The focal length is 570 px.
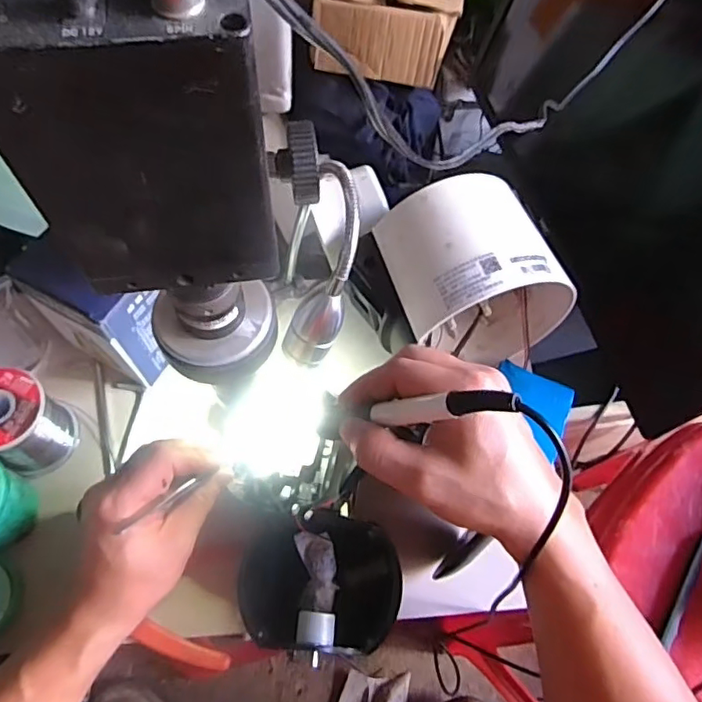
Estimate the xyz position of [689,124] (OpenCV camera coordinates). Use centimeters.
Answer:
(60.9, -40.3, 106.1)

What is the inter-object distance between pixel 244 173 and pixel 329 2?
77.2 cm

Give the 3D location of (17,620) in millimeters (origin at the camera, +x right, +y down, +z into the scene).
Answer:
(-239, 194, 397)

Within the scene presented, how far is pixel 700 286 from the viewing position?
61.6 centimetres

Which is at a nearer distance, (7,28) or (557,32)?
(7,28)

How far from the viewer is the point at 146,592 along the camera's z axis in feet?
1.146

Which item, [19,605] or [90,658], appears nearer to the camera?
[90,658]

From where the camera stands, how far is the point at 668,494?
1.630 feet

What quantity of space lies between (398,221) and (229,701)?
713 mm

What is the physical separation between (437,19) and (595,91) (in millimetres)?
448

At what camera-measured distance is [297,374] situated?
52.0cm

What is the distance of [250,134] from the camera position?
147 mm

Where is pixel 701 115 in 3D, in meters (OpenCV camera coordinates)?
(0.618, -0.412, 1.042)

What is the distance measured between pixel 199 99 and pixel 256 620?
0.331m

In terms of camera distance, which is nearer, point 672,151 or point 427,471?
point 427,471

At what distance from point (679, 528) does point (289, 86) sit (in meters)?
0.760

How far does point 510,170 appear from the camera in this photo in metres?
1.058

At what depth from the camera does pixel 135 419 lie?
47.0 cm

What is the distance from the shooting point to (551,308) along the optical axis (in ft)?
1.538

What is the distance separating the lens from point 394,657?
0.810 metres

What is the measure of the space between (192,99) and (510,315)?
1.352 feet

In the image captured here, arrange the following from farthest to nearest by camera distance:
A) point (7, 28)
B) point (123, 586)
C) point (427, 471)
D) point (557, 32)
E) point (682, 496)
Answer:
point (557, 32)
point (682, 496)
point (123, 586)
point (427, 471)
point (7, 28)

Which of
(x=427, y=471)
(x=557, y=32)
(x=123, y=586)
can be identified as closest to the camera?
(x=427, y=471)
